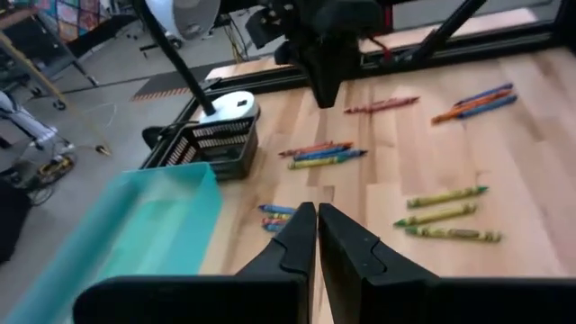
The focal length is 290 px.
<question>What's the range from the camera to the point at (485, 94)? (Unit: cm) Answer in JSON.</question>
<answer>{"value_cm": 44.4}</answer>
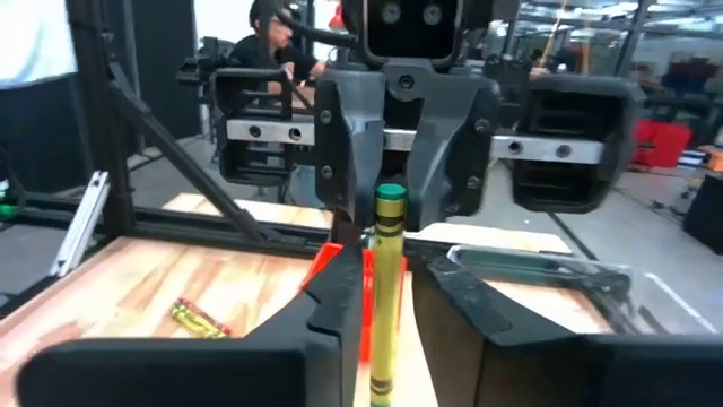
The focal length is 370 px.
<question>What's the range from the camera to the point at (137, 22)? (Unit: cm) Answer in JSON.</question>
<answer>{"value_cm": 290.7}</answer>
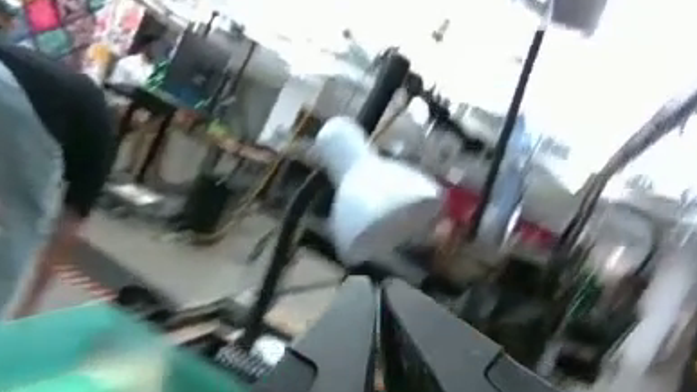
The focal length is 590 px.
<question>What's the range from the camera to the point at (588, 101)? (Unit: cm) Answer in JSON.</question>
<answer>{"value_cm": 483.1}</answer>
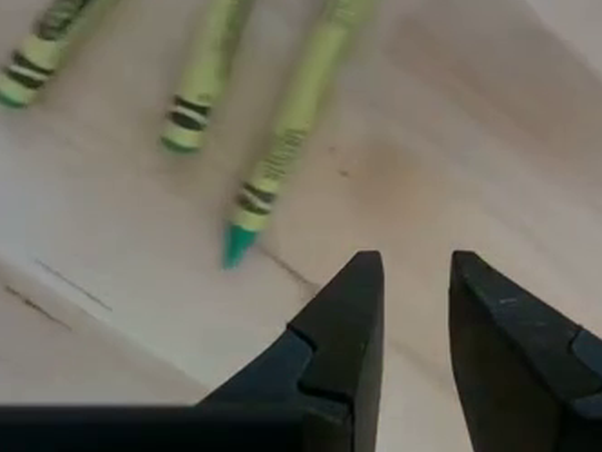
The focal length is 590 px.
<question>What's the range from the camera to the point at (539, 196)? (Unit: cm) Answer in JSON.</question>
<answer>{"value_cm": 14.3}</answer>
